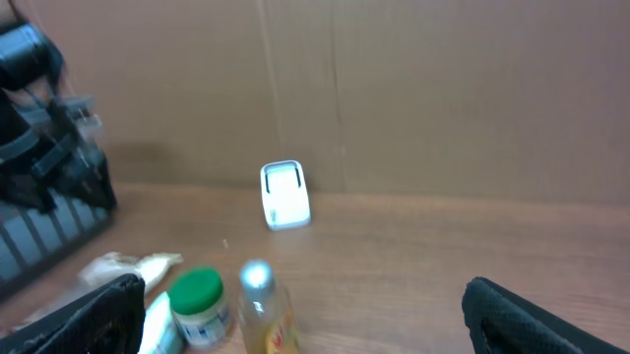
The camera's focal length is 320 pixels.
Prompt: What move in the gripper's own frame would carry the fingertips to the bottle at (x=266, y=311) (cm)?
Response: 4.6 centimeters left, 17.8 centimeters down, 15.5 centimeters forward

